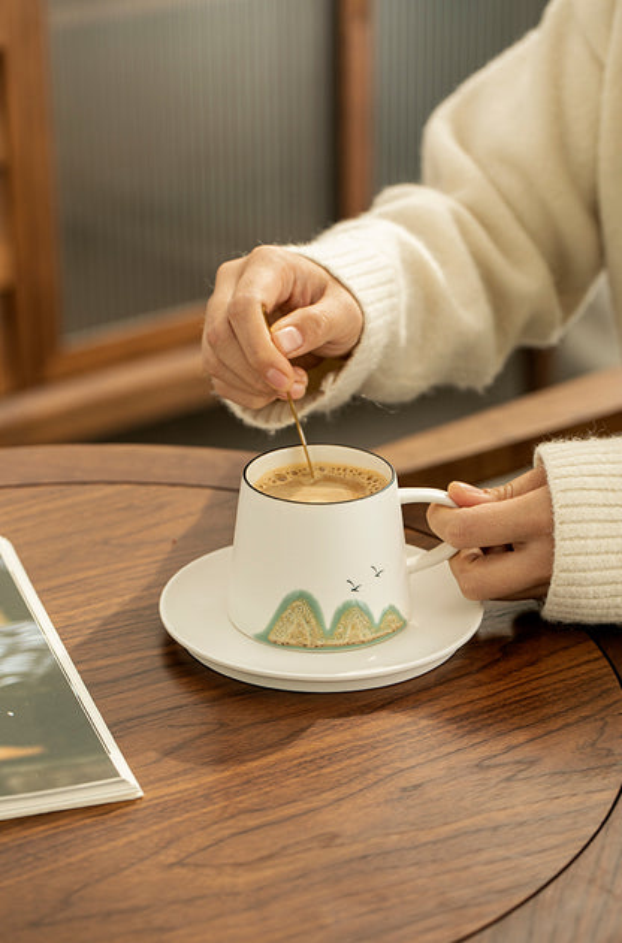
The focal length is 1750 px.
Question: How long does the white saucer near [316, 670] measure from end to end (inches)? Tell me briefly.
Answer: That's around 5.7 inches.

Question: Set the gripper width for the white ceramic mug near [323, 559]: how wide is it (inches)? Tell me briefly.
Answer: 4.0 inches or so.

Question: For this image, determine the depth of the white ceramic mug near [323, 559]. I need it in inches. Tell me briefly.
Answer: About 32.2 inches.

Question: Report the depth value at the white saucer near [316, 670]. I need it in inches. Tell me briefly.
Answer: I'd estimate 32.4 inches.

